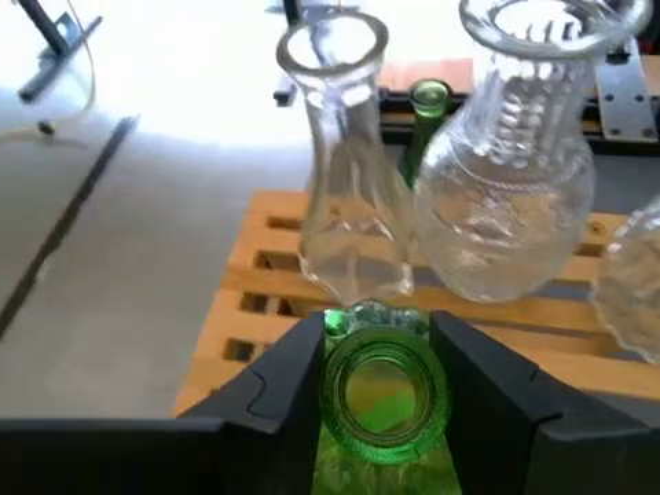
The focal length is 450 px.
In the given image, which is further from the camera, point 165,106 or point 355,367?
point 165,106

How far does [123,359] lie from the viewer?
4.496 ft

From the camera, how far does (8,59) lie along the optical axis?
249.8cm

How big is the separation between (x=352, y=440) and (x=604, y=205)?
44.6cm

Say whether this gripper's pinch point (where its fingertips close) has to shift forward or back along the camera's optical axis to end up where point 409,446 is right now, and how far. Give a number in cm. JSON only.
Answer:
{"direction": "back", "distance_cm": 2.7}

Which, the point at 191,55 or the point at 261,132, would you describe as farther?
the point at 191,55

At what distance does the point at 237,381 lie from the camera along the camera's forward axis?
0.069m

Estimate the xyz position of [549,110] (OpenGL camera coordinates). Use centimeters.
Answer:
(6.7, 4.2, -13.6)

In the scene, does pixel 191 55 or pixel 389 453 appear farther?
pixel 191 55

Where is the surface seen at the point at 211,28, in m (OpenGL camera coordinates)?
(-0.642, 1.183, -2.405)

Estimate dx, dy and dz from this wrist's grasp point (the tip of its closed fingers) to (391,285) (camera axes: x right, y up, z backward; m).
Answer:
(0.019, 0.002, -0.108)

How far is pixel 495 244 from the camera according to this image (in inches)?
6.94

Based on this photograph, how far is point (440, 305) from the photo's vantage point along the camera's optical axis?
219mm

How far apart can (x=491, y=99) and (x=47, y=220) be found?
6.585 ft

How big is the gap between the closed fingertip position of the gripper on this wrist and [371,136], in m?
0.078

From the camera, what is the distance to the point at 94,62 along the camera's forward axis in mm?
2367

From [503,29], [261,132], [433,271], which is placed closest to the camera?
[503,29]

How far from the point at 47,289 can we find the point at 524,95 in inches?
70.77

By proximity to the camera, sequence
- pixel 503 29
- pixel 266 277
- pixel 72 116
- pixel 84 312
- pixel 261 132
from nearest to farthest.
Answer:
1. pixel 503 29
2. pixel 266 277
3. pixel 84 312
4. pixel 261 132
5. pixel 72 116

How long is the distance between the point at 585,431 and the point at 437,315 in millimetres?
48

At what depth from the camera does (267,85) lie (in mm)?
2050

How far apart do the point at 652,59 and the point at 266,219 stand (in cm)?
54.5

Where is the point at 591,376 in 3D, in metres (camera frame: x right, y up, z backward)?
(0.113, -0.056, -0.190)

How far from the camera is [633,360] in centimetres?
19.5

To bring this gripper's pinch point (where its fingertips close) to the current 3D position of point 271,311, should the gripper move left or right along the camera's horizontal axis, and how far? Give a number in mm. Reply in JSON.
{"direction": "left", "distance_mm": 42}

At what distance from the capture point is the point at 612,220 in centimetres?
23.2

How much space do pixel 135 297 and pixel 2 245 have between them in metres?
0.684
